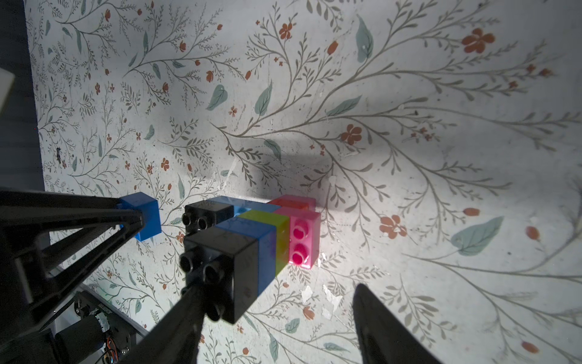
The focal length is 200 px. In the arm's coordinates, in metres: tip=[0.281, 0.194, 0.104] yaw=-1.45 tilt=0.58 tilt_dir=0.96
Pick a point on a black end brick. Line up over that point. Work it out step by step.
Black end brick: pixel (232, 264)
Going straight down, the gripper lands at: (312, 255)
Gap right in the image ≈ -0.017 m
Gap up in the image ≈ 0.016 m (measured parallel to the ground, though from here the point appears below the landing spot)
Image right, in the arm's axes = (cos(yaw), sin(yaw)) = (cos(-1.45), sin(-1.45)) = (0.121, -0.993)
Image up, in the arm's axes = (-sin(yaw), cos(yaw)) = (0.993, 0.121)
Move = gap right · image right + gap up · image up = -0.017 · (0.121, -0.993) + 0.016 · (0.993, 0.121) = (0.014, 0.019) m
New position = tip + move = (0.281, 0.194) + (0.014, 0.019) = (0.295, 0.213) m
Distance to move = √(0.014² + 0.019²) = 0.024 m
Lined up before moving (within 0.02 m)? 0.024 ≥ 0.02, so no
